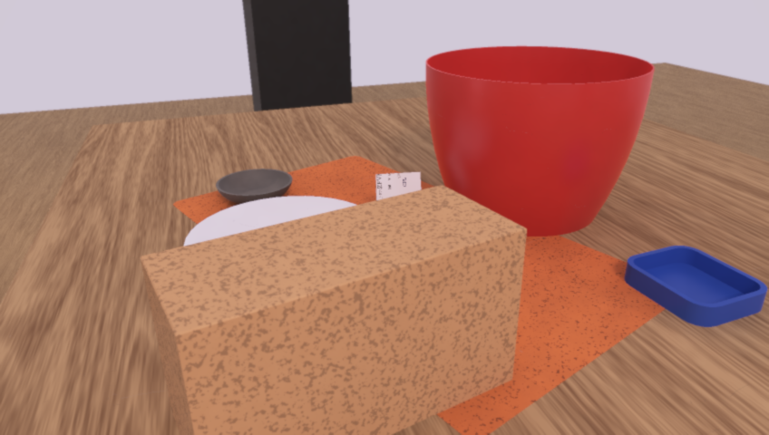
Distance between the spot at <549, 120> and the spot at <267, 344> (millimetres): 354 mm
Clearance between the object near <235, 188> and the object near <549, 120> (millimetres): 179 mm
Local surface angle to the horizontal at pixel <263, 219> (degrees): 22°
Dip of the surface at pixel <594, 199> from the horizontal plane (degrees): 71°
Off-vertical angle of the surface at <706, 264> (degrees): 0°
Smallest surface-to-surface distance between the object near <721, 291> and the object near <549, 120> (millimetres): 80 mm
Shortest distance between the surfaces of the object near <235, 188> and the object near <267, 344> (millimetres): 286 mm
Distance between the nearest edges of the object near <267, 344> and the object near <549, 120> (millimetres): 147 mm
